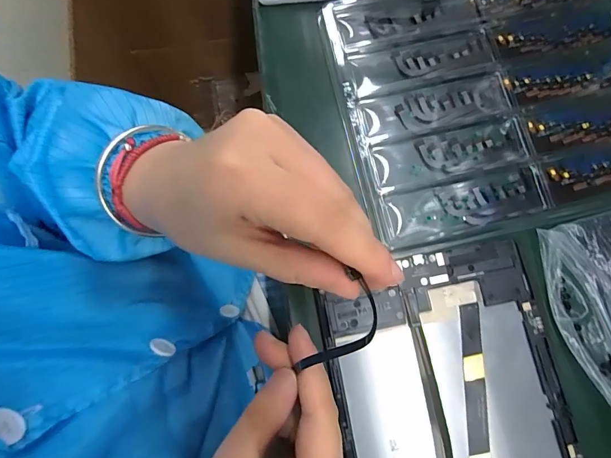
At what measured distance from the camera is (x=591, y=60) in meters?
0.310

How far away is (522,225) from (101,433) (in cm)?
30.4

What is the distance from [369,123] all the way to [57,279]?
233mm

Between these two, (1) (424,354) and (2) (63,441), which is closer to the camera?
(2) (63,441)

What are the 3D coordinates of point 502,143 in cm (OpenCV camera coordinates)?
(15.8, -6.8, 29.3)

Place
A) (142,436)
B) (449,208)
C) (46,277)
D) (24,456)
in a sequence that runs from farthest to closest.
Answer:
(449,208)
(142,436)
(46,277)
(24,456)

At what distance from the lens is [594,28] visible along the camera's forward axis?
1.036ft

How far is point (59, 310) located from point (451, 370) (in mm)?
245

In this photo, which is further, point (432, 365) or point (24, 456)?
point (432, 365)

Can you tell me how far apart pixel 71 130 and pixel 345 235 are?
167 millimetres

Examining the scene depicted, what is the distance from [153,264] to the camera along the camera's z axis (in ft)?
1.066

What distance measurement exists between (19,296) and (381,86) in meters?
0.277

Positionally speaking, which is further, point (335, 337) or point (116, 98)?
point (335, 337)

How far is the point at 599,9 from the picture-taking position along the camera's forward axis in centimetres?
31.4

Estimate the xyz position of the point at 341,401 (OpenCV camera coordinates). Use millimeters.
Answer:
(25, 115, 256)

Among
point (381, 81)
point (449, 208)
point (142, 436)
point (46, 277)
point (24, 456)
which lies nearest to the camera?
point (24, 456)

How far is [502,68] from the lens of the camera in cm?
30.6

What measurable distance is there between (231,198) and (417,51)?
0.260m

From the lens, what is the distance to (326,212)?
13.4cm

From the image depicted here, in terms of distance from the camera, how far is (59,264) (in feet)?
0.771

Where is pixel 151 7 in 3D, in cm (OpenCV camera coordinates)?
(-22.7, -33.3, 59.6)

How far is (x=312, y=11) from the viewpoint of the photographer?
336 mm

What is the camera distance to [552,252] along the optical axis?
0.271m
